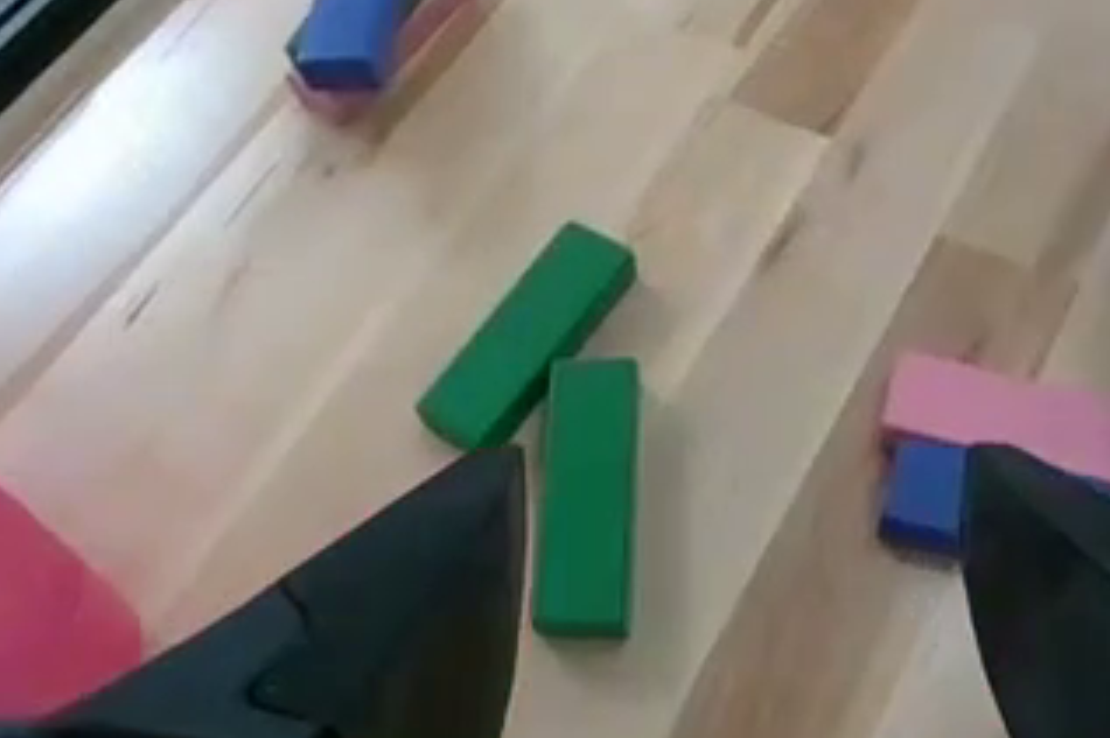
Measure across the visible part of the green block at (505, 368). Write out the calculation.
Real size ≈ 7.4 cm
Edges: (448, 438), (610, 240)
Apparent size = √((610 - 448)² + (438 - 240)²) = 256 px
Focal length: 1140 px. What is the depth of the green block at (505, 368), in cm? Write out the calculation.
Depth = focal length × real size / apparent size = 1140 × 7.4 / 256 = 33.0 cm
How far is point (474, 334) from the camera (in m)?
0.323
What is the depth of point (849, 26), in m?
0.388
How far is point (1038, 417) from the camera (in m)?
0.294
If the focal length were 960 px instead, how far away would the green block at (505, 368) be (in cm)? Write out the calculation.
Depth = focal length × real size / apparent size = 960 × 7.4 / 256 = 27.8 cm
